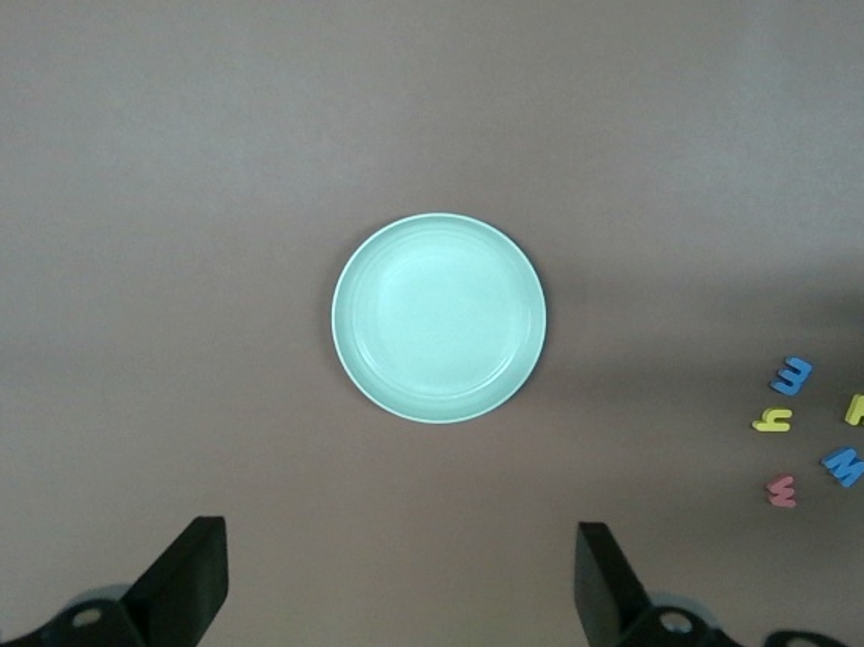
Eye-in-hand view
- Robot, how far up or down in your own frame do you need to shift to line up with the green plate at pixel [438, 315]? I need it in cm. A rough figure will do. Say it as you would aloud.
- Up: four centimetres.
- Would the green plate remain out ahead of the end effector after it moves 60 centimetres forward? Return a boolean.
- False
